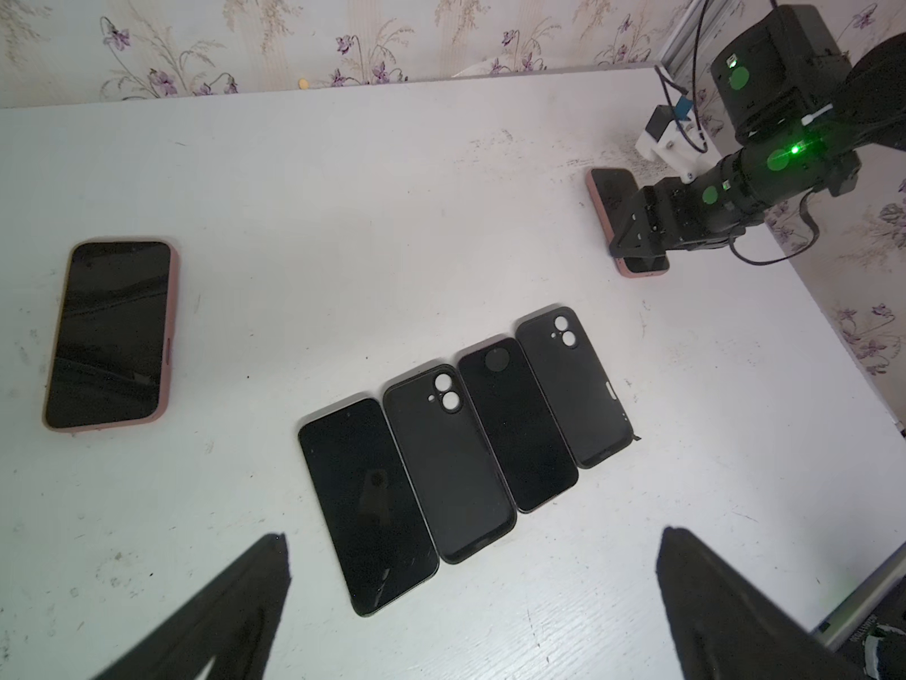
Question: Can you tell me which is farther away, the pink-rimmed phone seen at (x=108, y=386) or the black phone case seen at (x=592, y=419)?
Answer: the black phone case

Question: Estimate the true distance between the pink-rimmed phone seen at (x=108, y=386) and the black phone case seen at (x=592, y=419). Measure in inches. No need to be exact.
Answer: 16 in

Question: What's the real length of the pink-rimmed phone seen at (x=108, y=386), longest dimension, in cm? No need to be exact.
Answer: 15 cm

